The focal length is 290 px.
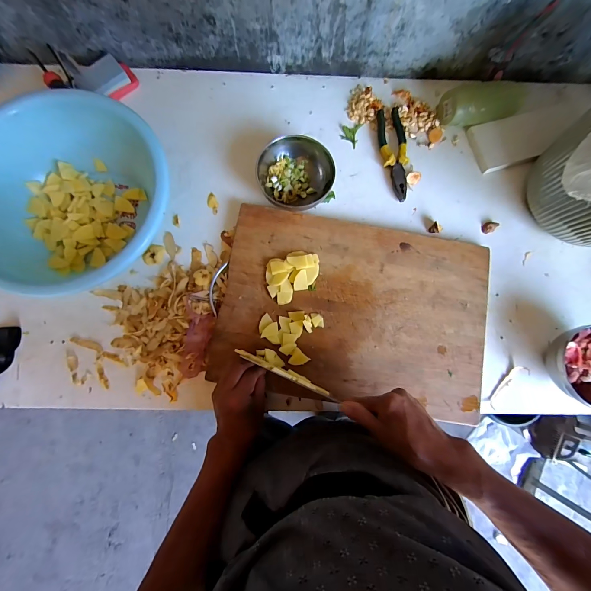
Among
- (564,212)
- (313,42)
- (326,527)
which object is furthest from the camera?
(313,42)

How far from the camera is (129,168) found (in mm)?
546

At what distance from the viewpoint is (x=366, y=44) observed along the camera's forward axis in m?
0.563

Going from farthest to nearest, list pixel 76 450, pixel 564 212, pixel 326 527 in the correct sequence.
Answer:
pixel 76 450
pixel 564 212
pixel 326 527

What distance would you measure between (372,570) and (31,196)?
748 mm

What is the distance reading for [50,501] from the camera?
1.204 m

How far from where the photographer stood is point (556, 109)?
61.6 centimetres

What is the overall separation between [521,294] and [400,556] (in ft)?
1.739

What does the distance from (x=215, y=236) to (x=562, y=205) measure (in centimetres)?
61.9

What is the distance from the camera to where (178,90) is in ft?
1.960

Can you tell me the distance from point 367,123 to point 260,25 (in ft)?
0.870

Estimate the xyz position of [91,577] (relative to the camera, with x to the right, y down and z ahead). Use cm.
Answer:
(-83.8, 115.6, 118.3)

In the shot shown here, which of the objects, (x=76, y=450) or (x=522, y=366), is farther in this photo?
(x=76, y=450)

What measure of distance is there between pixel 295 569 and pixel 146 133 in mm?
582

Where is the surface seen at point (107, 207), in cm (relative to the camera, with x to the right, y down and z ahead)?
(-36.2, -17.0, 55.7)

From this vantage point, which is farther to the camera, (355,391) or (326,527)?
(355,391)

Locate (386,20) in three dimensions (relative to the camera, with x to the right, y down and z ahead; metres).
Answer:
(0.163, -0.496, 0.520)

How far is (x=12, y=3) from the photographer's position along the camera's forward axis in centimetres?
50.0

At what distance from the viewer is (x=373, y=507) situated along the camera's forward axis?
265 mm

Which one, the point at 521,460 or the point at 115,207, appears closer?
the point at 115,207

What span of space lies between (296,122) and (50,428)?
61.70 inches

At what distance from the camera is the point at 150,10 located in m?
0.511

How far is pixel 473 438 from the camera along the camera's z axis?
127.1cm
